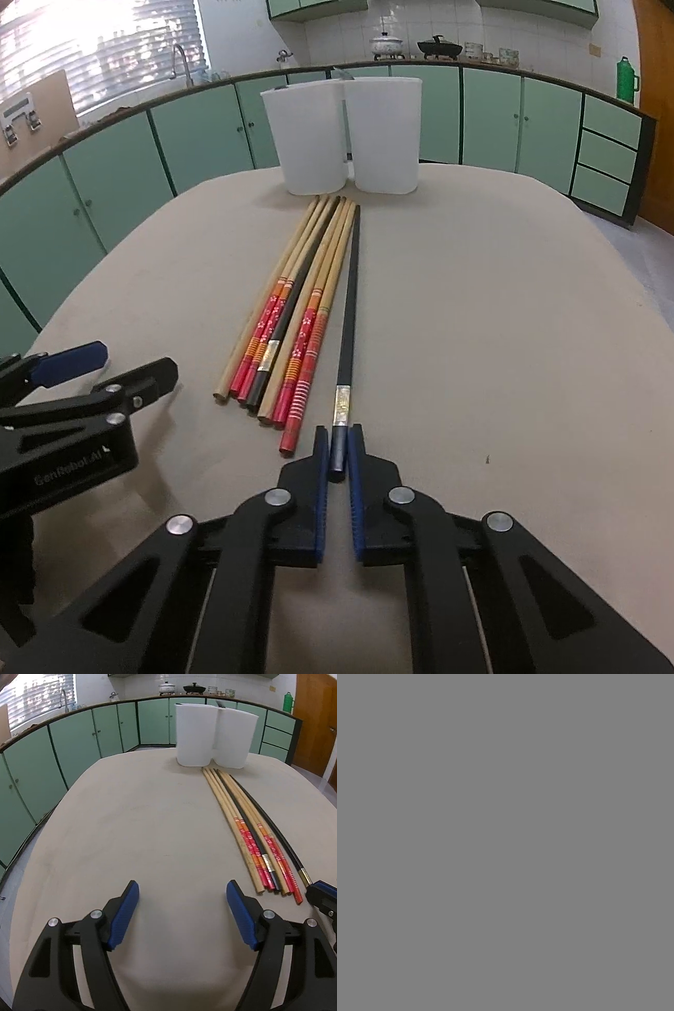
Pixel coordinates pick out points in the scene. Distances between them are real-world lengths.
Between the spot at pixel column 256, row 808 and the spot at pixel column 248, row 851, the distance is 8.2 centimetres.
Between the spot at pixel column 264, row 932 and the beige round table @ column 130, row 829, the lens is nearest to the spot at pixel column 264, row 932.
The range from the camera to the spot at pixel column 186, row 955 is 9.1 centimetres.
